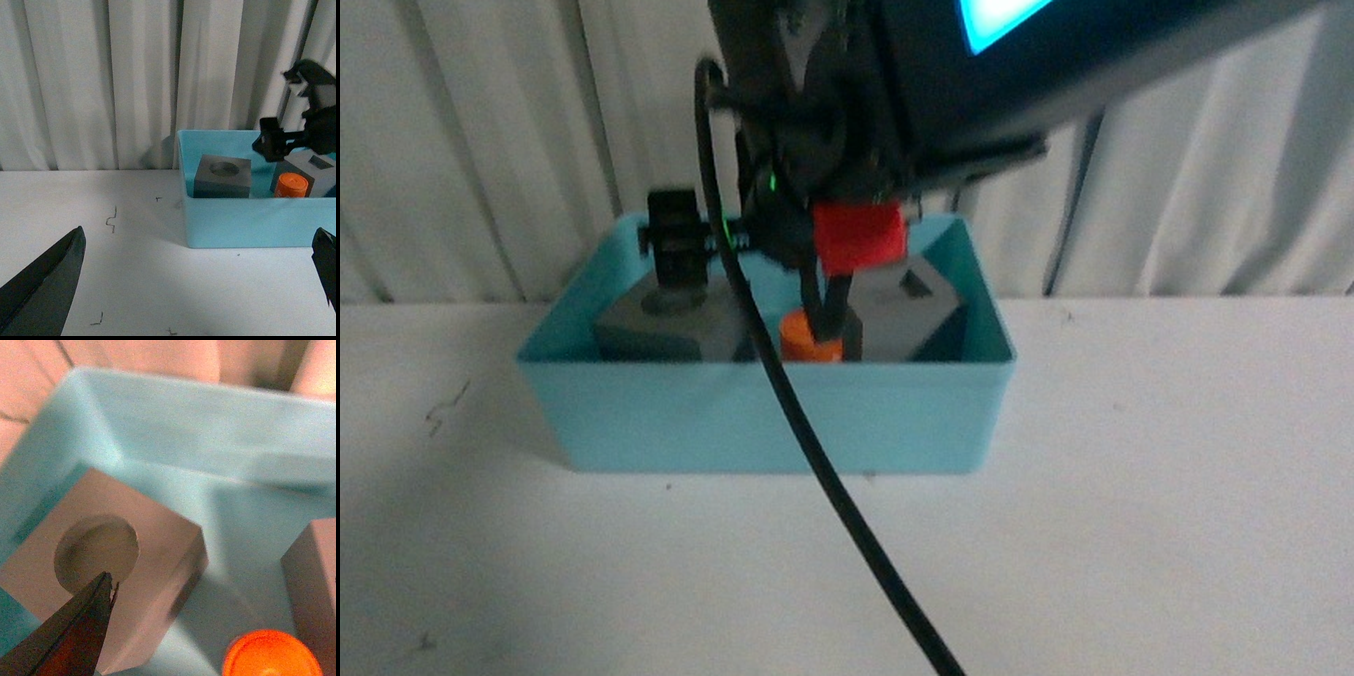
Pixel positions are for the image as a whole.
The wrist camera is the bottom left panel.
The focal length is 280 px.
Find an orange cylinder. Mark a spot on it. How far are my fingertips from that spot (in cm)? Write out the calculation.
Where the fingertips would meet: at (212, 573), depth ~ 10.0 cm
Orange cylinder: at (271, 656), depth ~ 13.9 cm
Ahead = object depth - fingertip depth = 13.9 - 10.0 = 3.9 cm
Right of the fingertips ~ 3.3 cm
Down from the fingertips ~ 5.0 cm
Distance = sqrt(ahead**2 + right**2 + down**2) = sqrt(3.9**2 + 3.3**2 + 5.0**2) = 7.1 cm
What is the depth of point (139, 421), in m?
0.24
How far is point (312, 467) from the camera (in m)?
0.23
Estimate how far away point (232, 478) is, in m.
0.28
